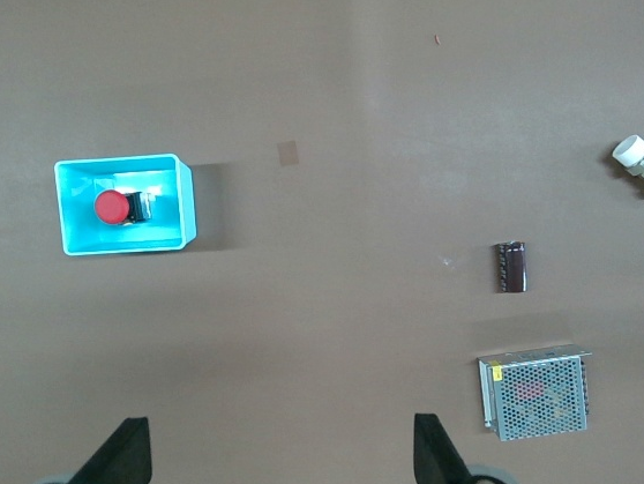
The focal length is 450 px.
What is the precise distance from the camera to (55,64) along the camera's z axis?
565 mm

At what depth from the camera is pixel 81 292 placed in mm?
585

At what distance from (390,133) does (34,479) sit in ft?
2.229

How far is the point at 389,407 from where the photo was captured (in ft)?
1.944

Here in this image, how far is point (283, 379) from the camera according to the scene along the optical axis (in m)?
0.591

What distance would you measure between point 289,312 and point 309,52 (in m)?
0.330

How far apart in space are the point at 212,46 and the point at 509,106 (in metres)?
0.378

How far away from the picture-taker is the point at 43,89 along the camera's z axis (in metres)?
0.567

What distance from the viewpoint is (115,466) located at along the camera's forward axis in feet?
0.397

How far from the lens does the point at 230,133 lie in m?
0.570

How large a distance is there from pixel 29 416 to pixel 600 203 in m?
0.811

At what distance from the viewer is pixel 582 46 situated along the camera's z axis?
55.9 cm

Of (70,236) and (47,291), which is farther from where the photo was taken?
(47,291)

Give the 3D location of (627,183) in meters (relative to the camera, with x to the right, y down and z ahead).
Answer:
(0.385, -0.074, 0.570)

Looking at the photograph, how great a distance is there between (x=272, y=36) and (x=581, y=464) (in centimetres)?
69.2

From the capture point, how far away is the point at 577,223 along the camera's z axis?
574 millimetres

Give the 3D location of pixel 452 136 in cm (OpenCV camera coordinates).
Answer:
(16.4, -13.2, 56.9)

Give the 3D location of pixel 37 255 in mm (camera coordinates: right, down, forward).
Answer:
(-378, 18, 582)

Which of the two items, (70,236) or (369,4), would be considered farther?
(369,4)

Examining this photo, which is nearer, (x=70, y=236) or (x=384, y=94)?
(x=70, y=236)

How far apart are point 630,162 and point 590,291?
0.544 ft
